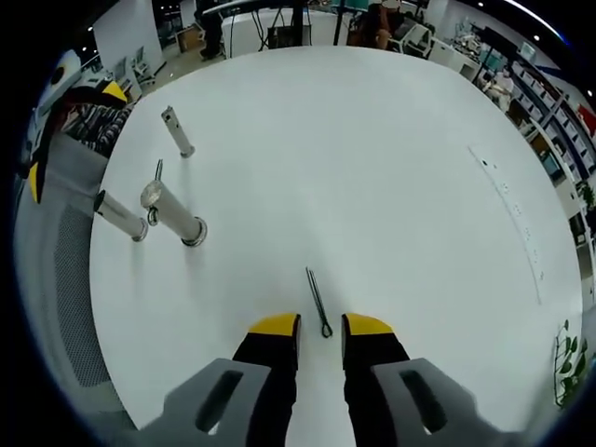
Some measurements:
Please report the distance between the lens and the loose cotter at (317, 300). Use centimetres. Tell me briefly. The loose cotter at (317, 300) appears at a camera distance of 13.1 cm.
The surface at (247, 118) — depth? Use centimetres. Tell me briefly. Relative to the camera, the surface at (247, 118) sits at a depth of 20.4 cm.
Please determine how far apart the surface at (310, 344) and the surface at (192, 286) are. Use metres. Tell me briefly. Measured in 3D, the distance from the surface at (310, 344) to the surface at (192, 286) is 0.098 m.
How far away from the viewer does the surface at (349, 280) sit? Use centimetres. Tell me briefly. The surface at (349, 280) has a depth from the camera of 13.8 cm.
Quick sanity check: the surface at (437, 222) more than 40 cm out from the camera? no
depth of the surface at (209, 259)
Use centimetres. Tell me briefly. The distance from the camera to the surface at (209, 259) is 13.8 cm.
